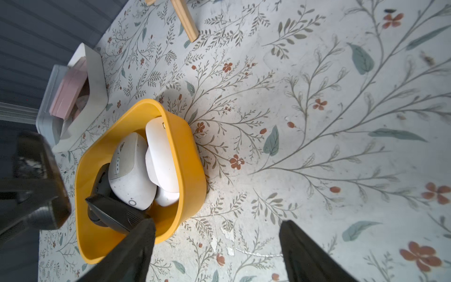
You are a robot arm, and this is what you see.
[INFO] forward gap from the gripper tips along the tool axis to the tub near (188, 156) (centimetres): 10.4
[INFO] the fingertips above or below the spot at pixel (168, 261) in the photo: above
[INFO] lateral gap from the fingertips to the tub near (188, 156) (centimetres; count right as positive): -3.9
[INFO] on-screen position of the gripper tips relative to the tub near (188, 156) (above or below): below
